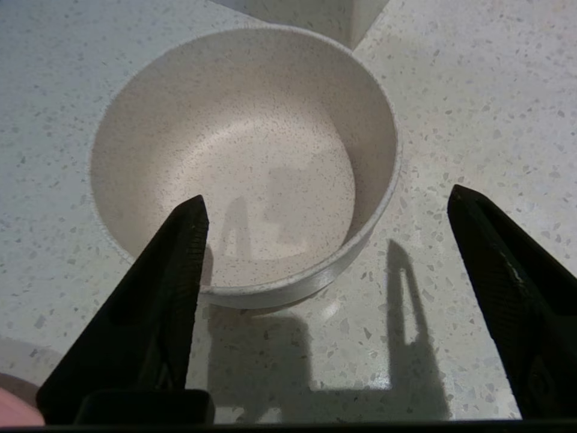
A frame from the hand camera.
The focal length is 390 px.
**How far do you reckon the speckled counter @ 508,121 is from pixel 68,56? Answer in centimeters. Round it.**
About 29 centimeters

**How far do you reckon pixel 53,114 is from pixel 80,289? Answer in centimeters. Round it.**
About 12 centimeters

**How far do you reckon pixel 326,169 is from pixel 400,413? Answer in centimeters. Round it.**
About 12 centimeters

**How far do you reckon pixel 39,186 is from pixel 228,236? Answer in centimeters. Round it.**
About 12 centimeters

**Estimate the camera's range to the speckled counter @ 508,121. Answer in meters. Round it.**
About 0.22 meters

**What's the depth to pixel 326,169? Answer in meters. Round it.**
About 0.21 meters

